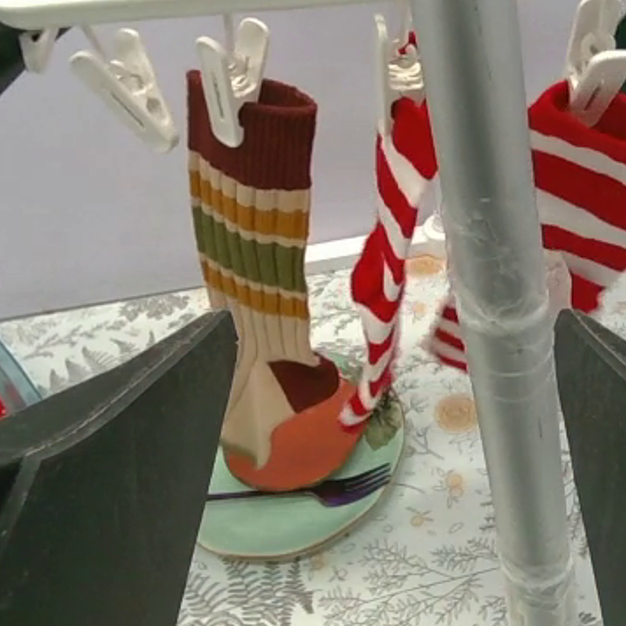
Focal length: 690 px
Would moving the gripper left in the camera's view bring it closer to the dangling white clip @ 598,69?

No.

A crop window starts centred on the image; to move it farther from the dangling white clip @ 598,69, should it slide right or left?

Left.

